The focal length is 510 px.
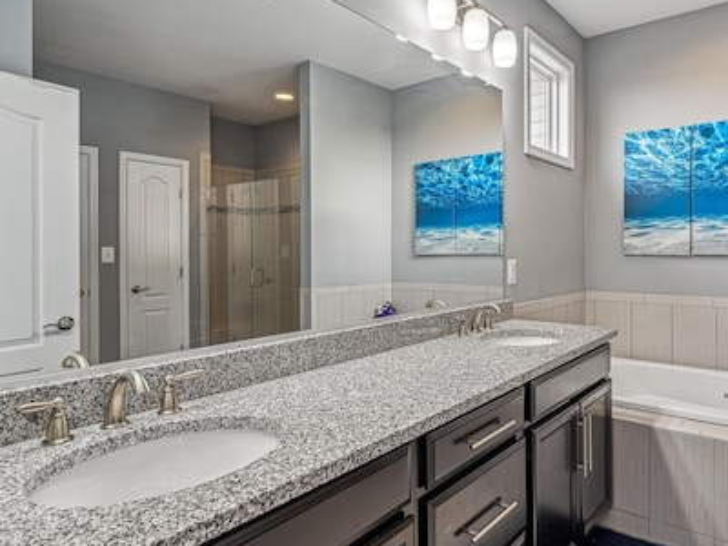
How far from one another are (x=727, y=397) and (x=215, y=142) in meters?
2.71

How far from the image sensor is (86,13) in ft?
3.60

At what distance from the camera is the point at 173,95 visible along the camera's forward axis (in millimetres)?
1231

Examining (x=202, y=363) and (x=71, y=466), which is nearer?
(x=71, y=466)

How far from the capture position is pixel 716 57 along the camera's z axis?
256cm

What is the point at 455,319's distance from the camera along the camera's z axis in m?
2.09

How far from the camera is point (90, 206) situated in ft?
3.59

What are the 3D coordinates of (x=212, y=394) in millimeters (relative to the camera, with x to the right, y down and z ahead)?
(-344, 281, 1274)

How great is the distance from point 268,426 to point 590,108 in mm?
2936

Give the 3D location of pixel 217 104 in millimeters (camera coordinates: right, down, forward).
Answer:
(-352, -418, 1312)

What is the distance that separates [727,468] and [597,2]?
2402 mm

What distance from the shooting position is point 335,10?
5.13ft

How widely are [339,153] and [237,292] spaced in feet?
1.88

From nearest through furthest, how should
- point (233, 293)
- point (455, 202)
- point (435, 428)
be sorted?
point (435, 428) → point (233, 293) → point (455, 202)

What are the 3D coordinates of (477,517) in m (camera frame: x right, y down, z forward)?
(0.29, 0.61, 1.28)

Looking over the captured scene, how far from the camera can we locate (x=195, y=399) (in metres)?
1.24

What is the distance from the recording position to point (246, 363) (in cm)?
135

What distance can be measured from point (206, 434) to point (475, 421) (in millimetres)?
613

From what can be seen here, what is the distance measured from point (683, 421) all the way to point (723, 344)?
35.9 inches

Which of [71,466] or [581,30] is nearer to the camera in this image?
[71,466]

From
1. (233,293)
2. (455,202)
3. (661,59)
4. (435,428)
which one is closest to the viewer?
(435,428)

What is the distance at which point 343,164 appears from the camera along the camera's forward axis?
168 cm

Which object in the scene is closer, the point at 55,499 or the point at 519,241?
the point at 55,499
